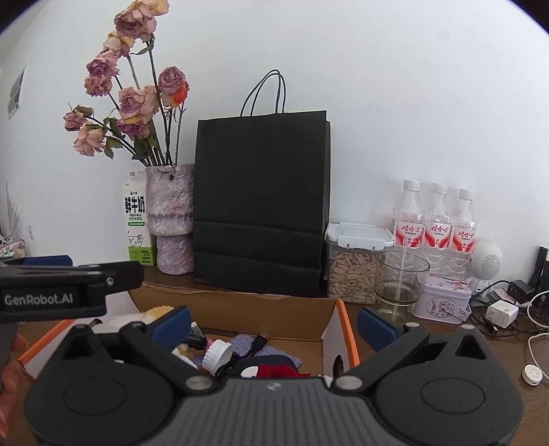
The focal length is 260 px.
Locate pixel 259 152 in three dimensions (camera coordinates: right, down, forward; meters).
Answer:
(-0.027, -0.163, 0.417)

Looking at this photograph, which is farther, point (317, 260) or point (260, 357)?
point (317, 260)

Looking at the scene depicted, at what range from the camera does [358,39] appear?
0.384 meters

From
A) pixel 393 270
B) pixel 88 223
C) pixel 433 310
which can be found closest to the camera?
pixel 393 270

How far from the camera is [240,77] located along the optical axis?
0.479m

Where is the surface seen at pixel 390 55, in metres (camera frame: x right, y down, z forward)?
(0.238, -0.401, 0.377)

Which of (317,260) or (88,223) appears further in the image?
(88,223)

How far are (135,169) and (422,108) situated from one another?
2.416 ft

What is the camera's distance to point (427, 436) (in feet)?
0.108

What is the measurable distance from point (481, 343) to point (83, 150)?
616mm

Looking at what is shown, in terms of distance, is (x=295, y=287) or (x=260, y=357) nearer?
(x=260, y=357)

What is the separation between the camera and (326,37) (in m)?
0.399

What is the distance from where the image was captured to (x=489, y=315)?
1.121 feet

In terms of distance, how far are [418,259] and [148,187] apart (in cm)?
54.4

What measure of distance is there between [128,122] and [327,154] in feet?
1.154

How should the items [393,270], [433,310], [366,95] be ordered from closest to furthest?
[393,270] → [433,310] → [366,95]

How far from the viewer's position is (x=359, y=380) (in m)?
0.057

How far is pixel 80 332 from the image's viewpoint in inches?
2.64

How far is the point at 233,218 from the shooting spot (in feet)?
1.516

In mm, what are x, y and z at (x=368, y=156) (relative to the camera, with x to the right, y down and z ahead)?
(185, -181, 463)

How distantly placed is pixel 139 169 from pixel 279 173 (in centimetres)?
45.4

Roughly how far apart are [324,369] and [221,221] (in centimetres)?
31.8

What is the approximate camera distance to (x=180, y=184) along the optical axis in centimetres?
48.2
